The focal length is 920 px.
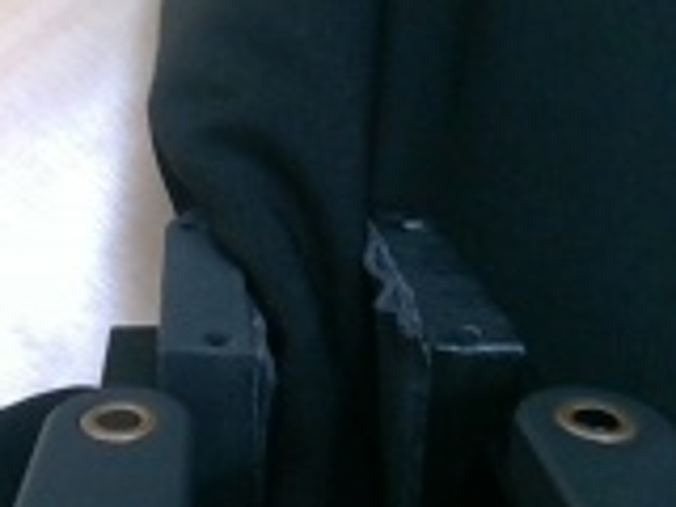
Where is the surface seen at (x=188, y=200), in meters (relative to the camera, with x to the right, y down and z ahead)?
(-0.019, -0.006, 0.111)

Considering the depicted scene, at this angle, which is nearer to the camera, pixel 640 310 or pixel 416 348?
pixel 416 348

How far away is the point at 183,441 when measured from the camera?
70 mm

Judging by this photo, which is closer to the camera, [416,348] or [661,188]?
[416,348]

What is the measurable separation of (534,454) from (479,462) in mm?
11

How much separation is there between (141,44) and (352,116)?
0.136ft

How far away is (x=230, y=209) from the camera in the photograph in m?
0.098

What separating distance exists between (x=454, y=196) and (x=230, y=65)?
0.113ft

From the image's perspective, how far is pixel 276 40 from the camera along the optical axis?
10.9 centimetres

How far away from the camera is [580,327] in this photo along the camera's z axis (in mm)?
121

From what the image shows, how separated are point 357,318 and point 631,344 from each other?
1.67 inches

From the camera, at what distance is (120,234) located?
12.1 centimetres

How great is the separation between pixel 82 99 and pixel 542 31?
0.067m

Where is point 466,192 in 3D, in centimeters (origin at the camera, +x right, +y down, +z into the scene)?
(1.6, -0.8, 12.3)

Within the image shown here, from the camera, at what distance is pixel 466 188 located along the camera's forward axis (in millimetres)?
124

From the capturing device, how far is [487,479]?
0.274 ft

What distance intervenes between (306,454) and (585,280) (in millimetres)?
51

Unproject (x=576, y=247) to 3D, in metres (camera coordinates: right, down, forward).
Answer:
(0.031, -0.001, 0.126)

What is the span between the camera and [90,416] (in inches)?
2.86

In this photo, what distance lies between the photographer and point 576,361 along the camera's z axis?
4.63 inches
